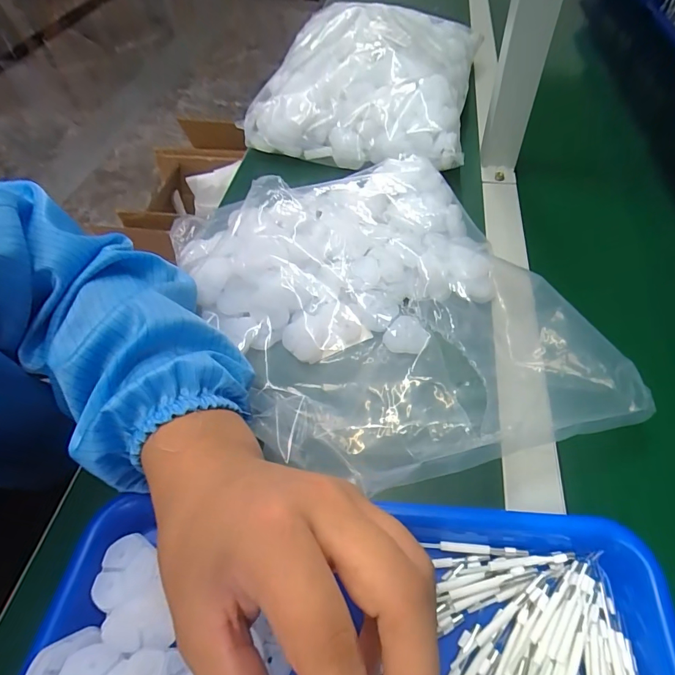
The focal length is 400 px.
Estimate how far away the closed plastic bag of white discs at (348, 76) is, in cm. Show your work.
Edge pixels: (248, 107), (464, 106)
Physical span ≈ 27.4 cm
Apparent span = √((464 - 248)² + (107 - 106)²) = 216 px
Depth = focal length · physical span / apparent span = 400 · 27.4 / 216 = 50.7 cm
